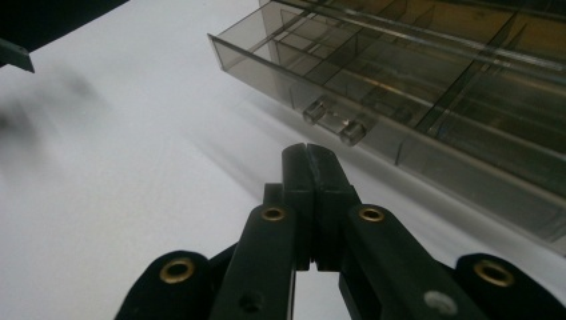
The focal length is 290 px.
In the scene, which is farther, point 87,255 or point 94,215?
point 94,215

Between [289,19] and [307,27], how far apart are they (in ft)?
0.056

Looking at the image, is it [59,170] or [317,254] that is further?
[59,170]

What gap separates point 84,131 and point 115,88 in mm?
71

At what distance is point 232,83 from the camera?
0.331 meters

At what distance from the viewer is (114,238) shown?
0.233 metres

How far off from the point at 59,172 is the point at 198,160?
14.7 cm

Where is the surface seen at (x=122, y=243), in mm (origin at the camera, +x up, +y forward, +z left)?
(-66, 229, 127)

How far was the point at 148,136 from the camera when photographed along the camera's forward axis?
298 mm

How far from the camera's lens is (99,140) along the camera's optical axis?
30.7cm

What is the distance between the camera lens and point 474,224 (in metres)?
0.191

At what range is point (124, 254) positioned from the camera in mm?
223

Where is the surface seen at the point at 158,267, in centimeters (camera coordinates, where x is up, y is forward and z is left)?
(-2.2, 5.9, 2.5)

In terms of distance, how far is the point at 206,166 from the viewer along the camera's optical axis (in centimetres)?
26.2

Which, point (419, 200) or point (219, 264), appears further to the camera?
point (419, 200)

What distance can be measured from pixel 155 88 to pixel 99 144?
9.2cm

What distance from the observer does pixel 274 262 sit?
0.058 metres
